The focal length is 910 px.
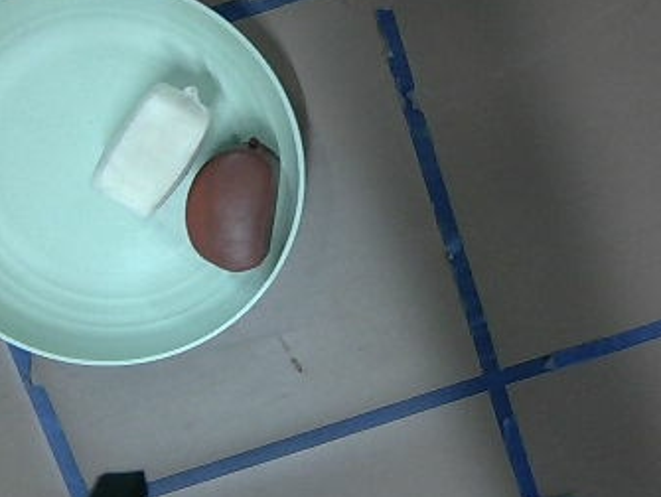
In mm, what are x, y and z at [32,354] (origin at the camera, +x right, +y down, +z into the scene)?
(-161, 56, 505)

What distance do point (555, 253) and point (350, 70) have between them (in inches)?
6.00

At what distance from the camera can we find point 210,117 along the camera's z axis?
1.534 ft

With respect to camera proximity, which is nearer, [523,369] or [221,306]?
[221,306]

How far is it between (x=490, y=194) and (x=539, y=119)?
0.048 meters

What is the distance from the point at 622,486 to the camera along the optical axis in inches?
21.50

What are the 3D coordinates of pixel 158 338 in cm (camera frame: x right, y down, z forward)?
(-9.0, 4.6, 48.7)

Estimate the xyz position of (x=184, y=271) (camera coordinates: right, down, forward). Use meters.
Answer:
(-0.077, 0.012, 0.489)

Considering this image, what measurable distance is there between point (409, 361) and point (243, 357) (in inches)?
3.62

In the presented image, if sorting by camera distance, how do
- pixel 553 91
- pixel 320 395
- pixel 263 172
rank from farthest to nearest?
1. pixel 320 395
2. pixel 553 91
3. pixel 263 172

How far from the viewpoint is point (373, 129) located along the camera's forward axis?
48.0cm

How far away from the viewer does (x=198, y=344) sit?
477mm

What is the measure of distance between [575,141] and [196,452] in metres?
0.271

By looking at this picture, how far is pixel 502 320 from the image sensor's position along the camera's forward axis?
0.513m

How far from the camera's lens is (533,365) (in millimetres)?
522

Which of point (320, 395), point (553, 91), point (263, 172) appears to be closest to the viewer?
point (263, 172)

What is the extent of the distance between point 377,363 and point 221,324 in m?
0.095

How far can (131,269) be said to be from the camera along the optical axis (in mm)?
489

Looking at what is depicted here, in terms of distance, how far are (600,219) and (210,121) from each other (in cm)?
21.8

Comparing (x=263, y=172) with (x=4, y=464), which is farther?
(x=4, y=464)

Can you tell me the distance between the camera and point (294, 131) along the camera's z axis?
0.451m

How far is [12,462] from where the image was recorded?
0.521 meters

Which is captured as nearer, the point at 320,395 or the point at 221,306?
the point at 221,306
